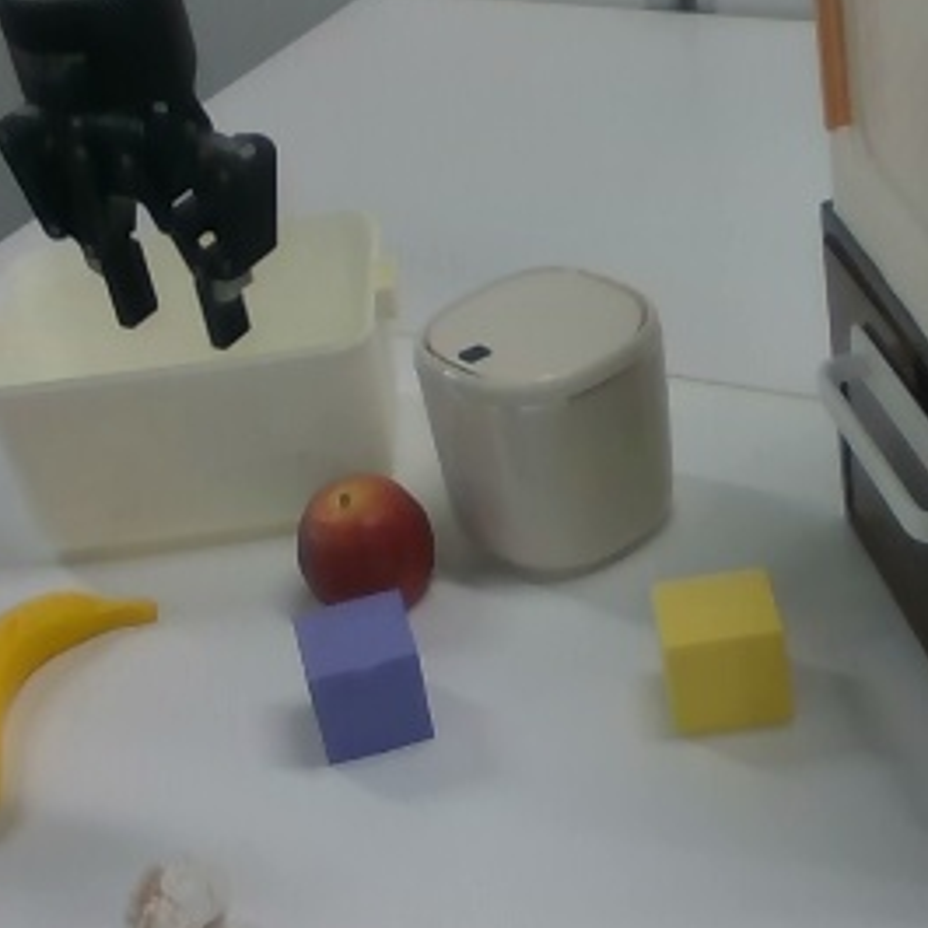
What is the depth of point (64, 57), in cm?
85.2
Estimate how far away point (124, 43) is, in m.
0.853
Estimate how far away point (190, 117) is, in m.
0.891
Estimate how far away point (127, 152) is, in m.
0.891
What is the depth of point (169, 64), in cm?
87.2
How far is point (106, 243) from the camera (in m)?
0.953
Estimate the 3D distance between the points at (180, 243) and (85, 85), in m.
0.087
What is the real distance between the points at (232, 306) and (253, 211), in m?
0.055
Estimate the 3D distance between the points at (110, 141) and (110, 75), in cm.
5.1
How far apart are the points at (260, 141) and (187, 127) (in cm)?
3.2
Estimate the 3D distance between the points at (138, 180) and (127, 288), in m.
0.084
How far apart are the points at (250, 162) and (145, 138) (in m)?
0.048
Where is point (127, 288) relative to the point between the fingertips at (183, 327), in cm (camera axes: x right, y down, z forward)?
-2.5, -1.7, -0.2
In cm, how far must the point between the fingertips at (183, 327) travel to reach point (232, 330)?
3.9
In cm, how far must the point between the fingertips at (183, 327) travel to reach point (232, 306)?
4.4
